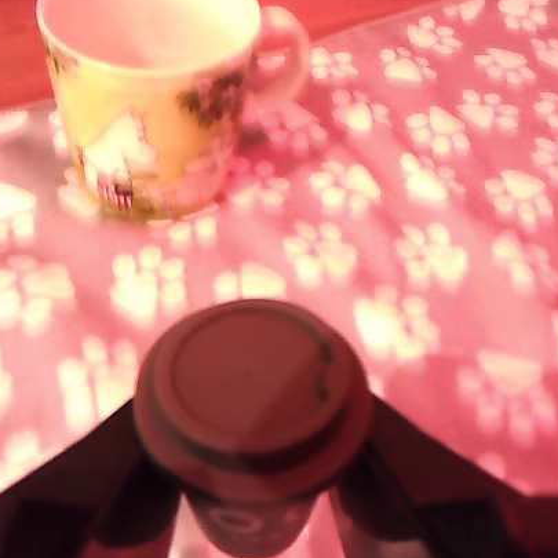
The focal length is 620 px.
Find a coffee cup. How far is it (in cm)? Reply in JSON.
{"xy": [149, 83], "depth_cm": 20.5}
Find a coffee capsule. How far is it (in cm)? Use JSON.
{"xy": [251, 405], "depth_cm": 8.5}
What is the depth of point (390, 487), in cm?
7.9
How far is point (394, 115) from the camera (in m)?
0.323
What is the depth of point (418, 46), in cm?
36.4
